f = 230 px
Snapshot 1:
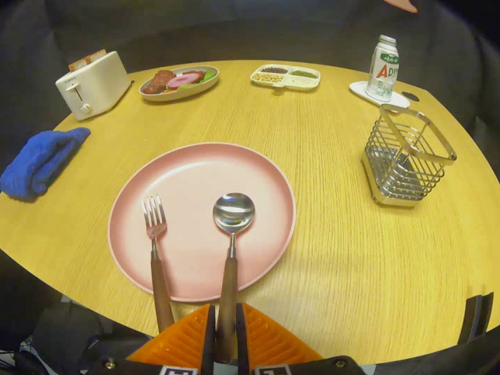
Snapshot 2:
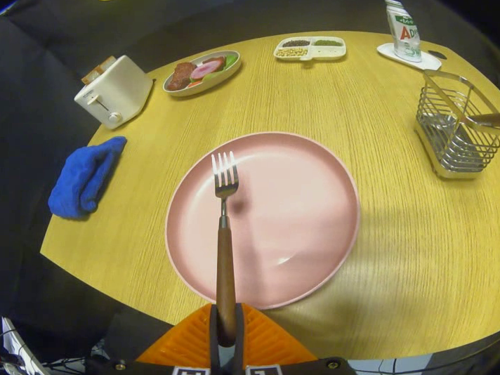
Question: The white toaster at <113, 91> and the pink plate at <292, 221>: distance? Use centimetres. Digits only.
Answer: 52.6

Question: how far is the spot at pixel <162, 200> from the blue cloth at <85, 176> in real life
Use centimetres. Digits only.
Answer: 20.0

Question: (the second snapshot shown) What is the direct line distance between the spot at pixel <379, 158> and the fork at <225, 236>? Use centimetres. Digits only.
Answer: 20.5

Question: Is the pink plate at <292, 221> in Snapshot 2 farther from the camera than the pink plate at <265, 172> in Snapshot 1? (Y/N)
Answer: N

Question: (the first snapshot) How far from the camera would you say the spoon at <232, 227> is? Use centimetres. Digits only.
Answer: 23.6

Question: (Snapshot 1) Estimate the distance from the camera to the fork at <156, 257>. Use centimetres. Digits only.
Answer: 20.3

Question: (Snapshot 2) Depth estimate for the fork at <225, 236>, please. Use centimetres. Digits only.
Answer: 17.3

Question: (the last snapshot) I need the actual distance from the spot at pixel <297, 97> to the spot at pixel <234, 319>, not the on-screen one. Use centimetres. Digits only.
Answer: 36.3

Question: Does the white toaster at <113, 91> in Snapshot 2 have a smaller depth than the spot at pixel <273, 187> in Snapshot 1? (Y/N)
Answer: N

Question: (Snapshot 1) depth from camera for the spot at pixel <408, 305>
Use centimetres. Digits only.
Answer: 16.9

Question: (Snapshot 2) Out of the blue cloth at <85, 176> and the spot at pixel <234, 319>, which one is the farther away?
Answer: blue cloth at <85, 176>

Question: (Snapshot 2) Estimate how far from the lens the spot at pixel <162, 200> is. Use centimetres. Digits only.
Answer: 32.7

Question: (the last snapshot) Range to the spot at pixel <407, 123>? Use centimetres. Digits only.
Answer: 25.4

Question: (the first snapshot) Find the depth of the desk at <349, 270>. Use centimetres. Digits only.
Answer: 20.6

